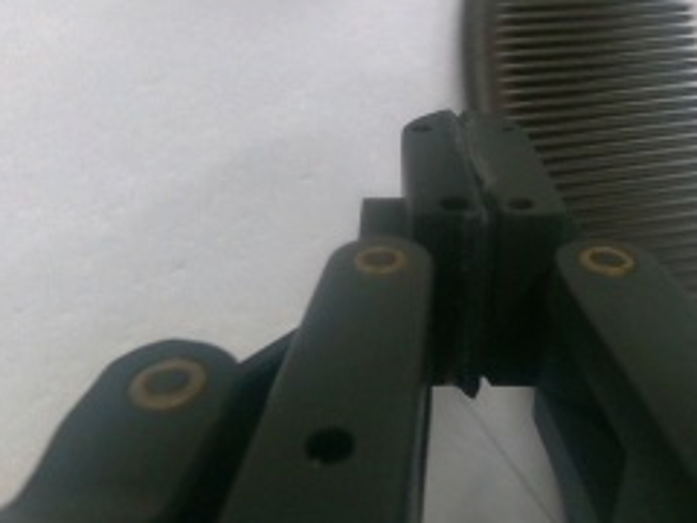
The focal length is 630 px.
### Depth estimate for point (277, 277), please. (in inches) Round it. Digits only.
5

### Quick check: how far is point (286, 225) from the comb at (628, 108)? (in inches) Round it. Digits only.
3

### How far back from the lens is point (106, 358)? (in inches) Round it. Digits only.
5

